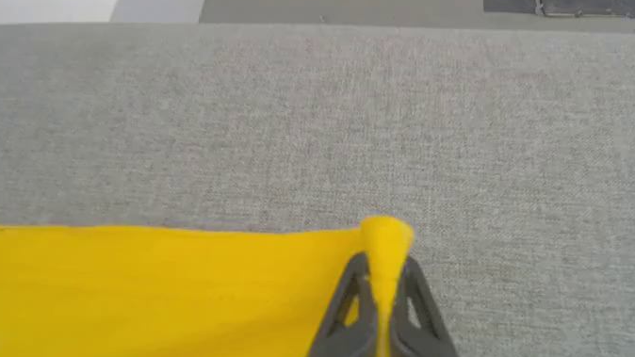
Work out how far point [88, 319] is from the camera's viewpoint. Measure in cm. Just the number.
13.3
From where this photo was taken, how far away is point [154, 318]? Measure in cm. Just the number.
13.1
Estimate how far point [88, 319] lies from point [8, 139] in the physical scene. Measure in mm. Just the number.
78
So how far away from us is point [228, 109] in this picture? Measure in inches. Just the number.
6.6
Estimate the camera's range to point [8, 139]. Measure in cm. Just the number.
17.2
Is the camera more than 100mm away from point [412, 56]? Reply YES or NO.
YES.
